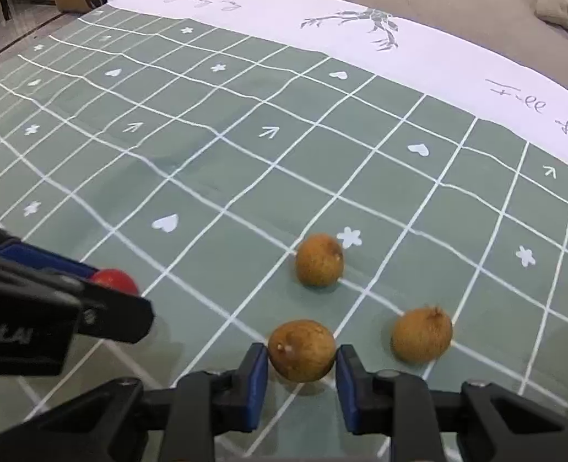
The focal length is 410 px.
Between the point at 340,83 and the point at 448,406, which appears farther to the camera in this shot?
the point at 340,83

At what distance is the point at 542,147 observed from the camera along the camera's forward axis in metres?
0.283

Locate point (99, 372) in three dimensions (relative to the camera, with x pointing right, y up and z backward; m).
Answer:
(-0.092, -0.068, -0.182)

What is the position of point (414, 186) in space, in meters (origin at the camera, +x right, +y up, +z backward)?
(0.082, 0.029, -0.252)

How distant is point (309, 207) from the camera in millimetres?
242

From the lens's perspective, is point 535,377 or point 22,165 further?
point 22,165

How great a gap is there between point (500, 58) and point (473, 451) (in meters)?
0.436

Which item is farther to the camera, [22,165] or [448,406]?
[22,165]

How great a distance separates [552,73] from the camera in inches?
14.51

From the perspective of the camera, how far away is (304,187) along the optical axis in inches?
9.93

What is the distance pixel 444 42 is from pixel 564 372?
1.178ft

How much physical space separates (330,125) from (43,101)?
27.6cm

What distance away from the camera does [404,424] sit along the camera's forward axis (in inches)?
2.82

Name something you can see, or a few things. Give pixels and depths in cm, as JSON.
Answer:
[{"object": "brown longan", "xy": [301, 349], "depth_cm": 13.7}, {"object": "grey sofa", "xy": [447, 1], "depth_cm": 47.4}]

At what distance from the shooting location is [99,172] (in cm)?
26.7

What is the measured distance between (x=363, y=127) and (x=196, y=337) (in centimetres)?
18.8

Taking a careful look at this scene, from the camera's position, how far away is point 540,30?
0.428 metres

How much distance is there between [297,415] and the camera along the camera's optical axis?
168mm
